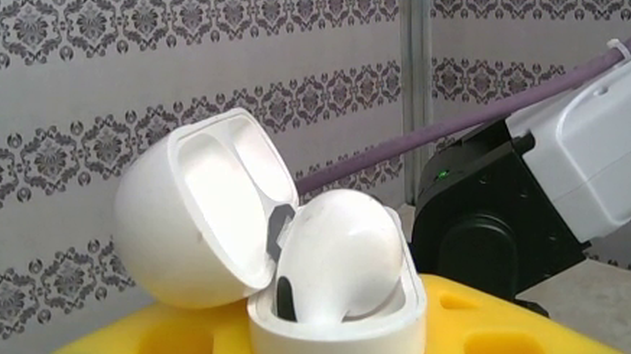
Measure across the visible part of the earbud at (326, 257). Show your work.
Real span ≈ 1.5 cm
Edges: (280, 257), (402, 257)
Apparent span = 402 - 280 = 122 px
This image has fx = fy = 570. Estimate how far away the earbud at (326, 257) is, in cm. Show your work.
Depth = focal length · real span / apparent span = 570 · 1.5 / 122 = 7.0 cm
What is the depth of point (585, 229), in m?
0.234
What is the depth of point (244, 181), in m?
0.086
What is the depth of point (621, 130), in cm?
22.8
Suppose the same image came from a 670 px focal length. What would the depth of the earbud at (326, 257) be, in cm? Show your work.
Depth = focal length · real span / apparent span = 670 · 1.5 / 122 = 8.2 cm
